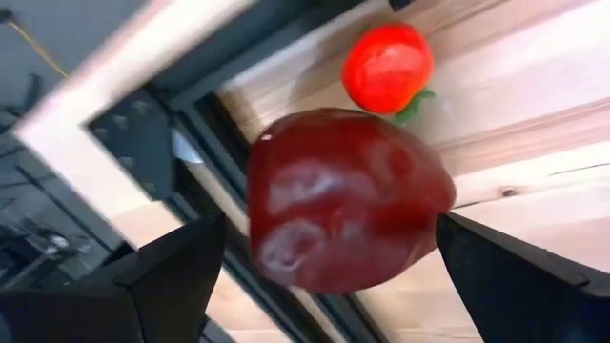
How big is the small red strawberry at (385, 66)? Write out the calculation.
Real size ≈ 3.3 cm
Opposite edges: (358, 39), (420, 101)
Size in pixels = sqrt((420 - 358)^2 + (101 - 39)^2) = 88 px
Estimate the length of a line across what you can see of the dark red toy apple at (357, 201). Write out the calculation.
Real size ≈ 8.0 cm
Opposite edges: (248, 201), (454, 201)
Size in pixels = 454 - 248 = 206 px
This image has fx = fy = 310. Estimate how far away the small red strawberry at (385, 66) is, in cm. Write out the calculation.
Distance from the camera = focal length * real size / size in pixels = 310 * 3.3 / 88 = 11.6 cm
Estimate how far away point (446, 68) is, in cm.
12.6
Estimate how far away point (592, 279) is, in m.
0.061
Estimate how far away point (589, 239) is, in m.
0.153
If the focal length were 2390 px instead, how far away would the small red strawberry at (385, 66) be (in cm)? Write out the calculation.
Distance from the camera = focal length * real size / size in pixels = 2390 * 3.3 / 88 = 89.6 cm
